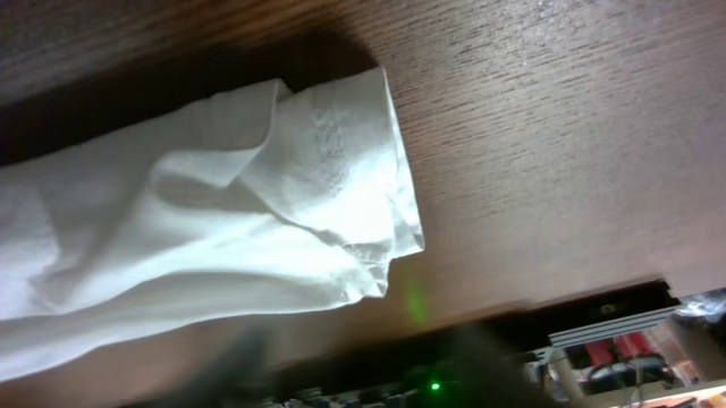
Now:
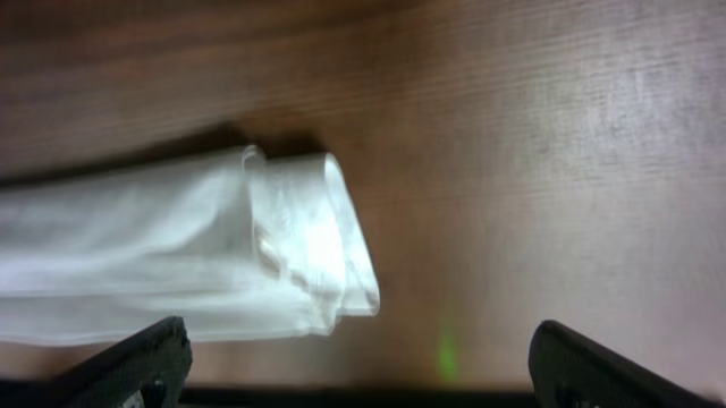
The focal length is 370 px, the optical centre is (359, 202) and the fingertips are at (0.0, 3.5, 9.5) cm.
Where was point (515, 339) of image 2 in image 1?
[475, 270]
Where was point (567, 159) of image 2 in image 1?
[493, 57]
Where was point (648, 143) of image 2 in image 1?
[575, 21]
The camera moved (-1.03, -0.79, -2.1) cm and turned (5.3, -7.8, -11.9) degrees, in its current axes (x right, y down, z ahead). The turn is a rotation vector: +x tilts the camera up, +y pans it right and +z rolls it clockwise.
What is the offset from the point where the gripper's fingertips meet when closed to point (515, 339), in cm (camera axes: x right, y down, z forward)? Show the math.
Same point in image 1: (475, 270)
Lens distortion: small
Corrected for the turn = (475, 270) rotated by (-5.3, 7.8, 11.9) degrees = (515, 340)
Disparity in y = 340 − 339 = 1 px, too small to triangulate
Depth ≈ 23.0 cm
Right of the camera = (x − centre x) × depth ÷ focal length = (515 − 359) × 23.0 ÷ 370 = 9.7 cm
Down from the camera = (y − centre y) × depth ÷ focal length = (339 − 202) × 23.0 ÷ 370 = 8.5 cm
Offset = (right, down, depth) − fingertips = (9.7, 8.5, 23.0) − (0.0, 3.5, 9.5) = (9.7, 5.0, 13.5) cm
Between the fingers? no
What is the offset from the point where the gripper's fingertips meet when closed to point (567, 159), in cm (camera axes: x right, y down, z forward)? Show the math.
Same point in image 1: (493, 57)
Lens distortion: small
Corrected for the turn = (493, 57) rotated by (-5.3, 7.8, 11.9) degrees = (573, 124)
Disparity in y = 124 − 159 = -35 px
Pixels from centre = 124 − 202 = -78 px
Depth = (focal length × move down − pixels from centre × move ahead) ÷ disparity = (370 × (-0.79) − (-78) × (-2.1)) ÷ (-35) = (-292.3 − 163.8) ÷ (-35) = -456.1 ÷ (-35) = 13.0 cm
Right of the camera = (x − centre x) × depth ÷ focal length = (567 − 359) × 13.0 ÷ 370 = 7.3 cm
Down from the camera = (y − centre y) × depth ÷ focal length = (159 − 202) × 13.0 ÷ 370 = -1.5 cm
Offset = (right, down, depth) − fingertips = (7.3, -1.5, 13.0) − (0.0, 3.5, 9.5) = (7.3, -5.0, 3.5) cm
Between the fingers? no
